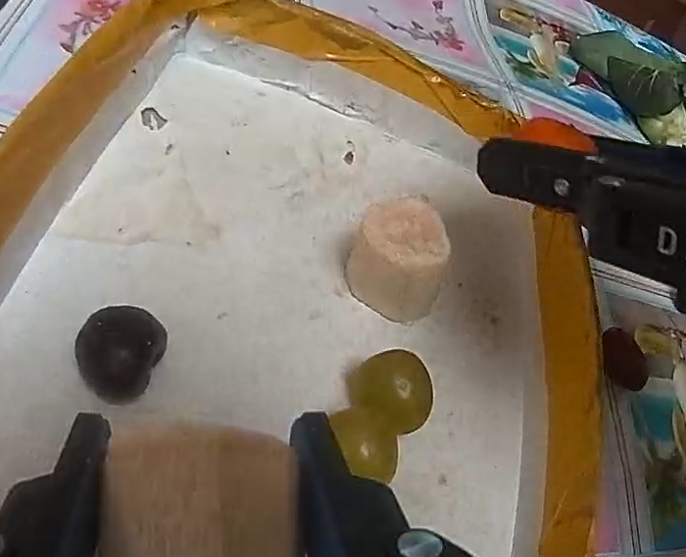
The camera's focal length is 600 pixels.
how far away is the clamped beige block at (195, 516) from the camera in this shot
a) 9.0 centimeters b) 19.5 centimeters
a
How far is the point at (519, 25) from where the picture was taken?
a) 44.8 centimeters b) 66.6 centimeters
a
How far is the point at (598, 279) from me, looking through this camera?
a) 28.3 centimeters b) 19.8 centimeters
a
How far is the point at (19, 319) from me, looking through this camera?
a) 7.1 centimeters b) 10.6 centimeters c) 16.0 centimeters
c
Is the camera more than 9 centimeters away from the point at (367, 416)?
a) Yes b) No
a
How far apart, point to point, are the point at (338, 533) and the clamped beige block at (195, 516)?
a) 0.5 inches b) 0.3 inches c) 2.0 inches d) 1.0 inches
d
